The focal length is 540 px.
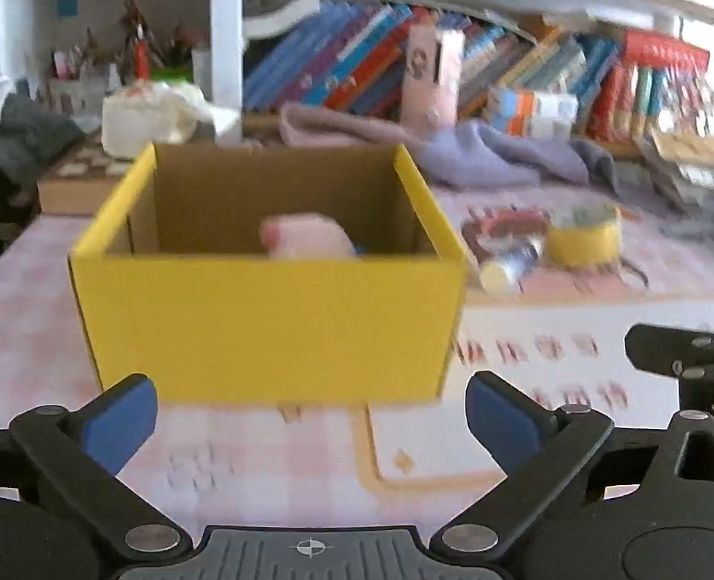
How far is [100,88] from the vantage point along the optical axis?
2.701 ft

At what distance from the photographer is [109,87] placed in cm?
82.6

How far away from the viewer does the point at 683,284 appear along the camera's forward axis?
55.0cm

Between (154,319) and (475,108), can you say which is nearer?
(154,319)

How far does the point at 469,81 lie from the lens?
816 millimetres

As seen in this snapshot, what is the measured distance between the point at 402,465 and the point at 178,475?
139mm

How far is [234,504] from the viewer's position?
29.5 centimetres

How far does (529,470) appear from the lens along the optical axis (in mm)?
78

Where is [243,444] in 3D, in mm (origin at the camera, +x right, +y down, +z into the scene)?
(-71, 100, 334)

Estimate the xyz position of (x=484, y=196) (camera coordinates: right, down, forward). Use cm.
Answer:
(17.4, -12.5, 71.1)

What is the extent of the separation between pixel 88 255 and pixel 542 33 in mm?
804

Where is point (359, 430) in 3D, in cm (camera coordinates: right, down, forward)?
(0.3, 9.4, 35.4)

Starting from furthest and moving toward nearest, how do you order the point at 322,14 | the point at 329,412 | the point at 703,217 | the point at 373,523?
the point at 322,14, the point at 703,217, the point at 329,412, the point at 373,523

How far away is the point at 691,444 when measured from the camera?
82 mm

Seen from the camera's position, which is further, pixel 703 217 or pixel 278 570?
pixel 703 217

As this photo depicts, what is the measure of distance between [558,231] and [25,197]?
0.69m

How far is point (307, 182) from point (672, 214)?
57.3 cm

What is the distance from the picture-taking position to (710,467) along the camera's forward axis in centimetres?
7.7

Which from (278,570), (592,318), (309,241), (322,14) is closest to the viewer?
(278,570)

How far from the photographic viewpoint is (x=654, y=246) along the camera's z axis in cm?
62.6

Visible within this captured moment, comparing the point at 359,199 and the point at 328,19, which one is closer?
the point at 359,199

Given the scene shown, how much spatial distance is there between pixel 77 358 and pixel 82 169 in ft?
0.97

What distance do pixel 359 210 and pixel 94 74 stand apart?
0.63 meters
